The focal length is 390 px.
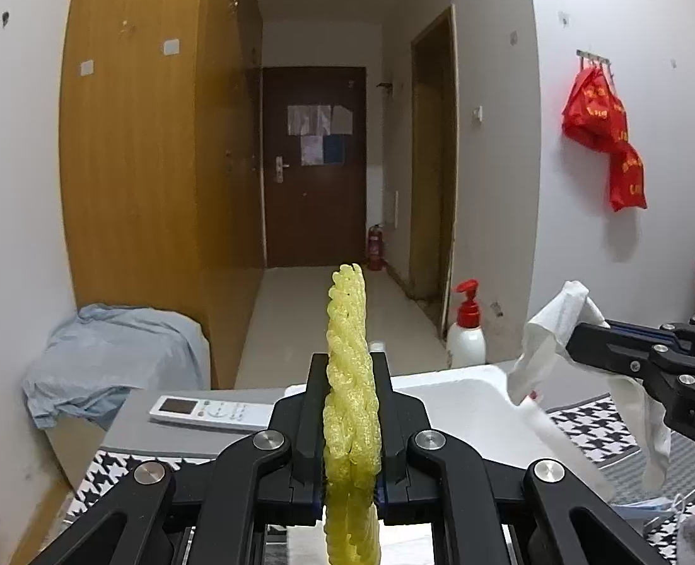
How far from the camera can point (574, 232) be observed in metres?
1.376

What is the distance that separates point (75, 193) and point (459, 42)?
2025mm

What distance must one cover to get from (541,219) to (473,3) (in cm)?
120.9

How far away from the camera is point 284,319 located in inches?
105.05

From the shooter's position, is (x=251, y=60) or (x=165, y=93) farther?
(x=251, y=60)

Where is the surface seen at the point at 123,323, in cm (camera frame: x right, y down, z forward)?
(-82.1, 15.9, 125.2)

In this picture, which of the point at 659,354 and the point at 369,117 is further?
the point at 369,117

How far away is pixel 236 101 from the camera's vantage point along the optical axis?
6.660 feet

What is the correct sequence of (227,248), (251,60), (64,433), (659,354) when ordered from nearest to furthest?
1. (659,354)
2. (64,433)
3. (227,248)
4. (251,60)

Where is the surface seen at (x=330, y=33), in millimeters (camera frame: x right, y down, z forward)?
(-174, -2481, 3307)

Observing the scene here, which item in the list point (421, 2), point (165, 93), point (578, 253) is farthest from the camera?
point (421, 2)

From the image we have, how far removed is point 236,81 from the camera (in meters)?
2.000

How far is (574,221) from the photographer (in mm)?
1362

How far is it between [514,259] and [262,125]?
2872mm

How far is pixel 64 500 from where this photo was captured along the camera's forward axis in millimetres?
963

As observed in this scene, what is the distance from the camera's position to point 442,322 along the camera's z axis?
7.715 feet

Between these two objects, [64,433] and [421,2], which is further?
[421,2]

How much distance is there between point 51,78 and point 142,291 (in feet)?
2.999

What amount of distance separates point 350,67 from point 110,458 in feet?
12.673

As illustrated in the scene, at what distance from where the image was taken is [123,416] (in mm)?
463

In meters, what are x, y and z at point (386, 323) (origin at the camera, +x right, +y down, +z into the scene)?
(0.266, 0.278, 2.610)

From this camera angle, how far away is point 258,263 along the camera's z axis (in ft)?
10.929

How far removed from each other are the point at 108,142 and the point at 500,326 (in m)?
1.805
